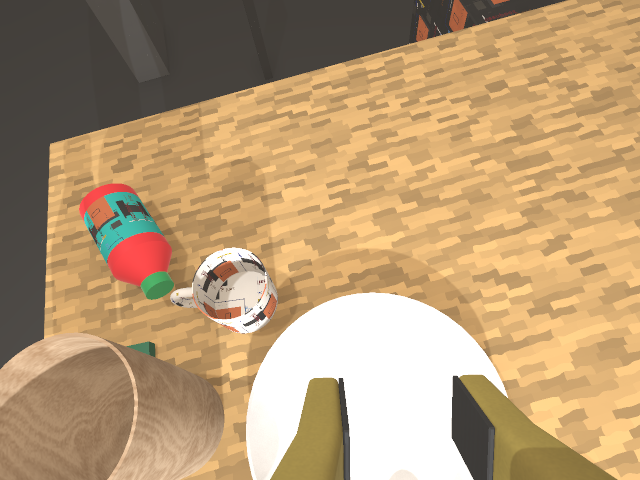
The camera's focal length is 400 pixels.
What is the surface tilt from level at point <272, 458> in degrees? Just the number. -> 30
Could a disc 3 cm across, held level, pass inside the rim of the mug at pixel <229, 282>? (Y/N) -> Y
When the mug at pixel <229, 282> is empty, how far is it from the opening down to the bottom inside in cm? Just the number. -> 6
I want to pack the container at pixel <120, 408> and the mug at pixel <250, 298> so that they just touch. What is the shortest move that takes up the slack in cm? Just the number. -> 5
